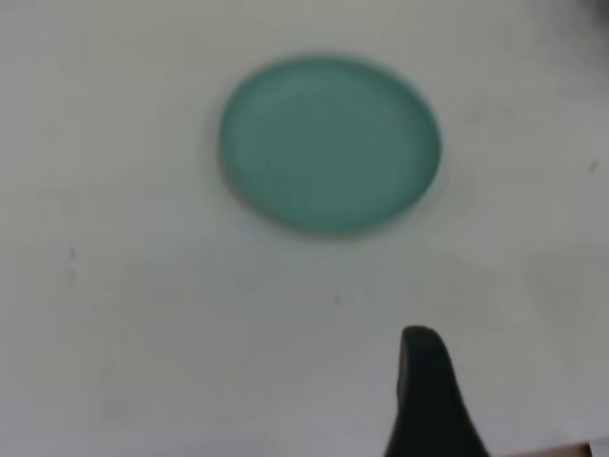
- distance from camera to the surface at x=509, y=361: 0.46 m.
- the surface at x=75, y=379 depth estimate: 0.42 m.
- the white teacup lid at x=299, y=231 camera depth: Not found.
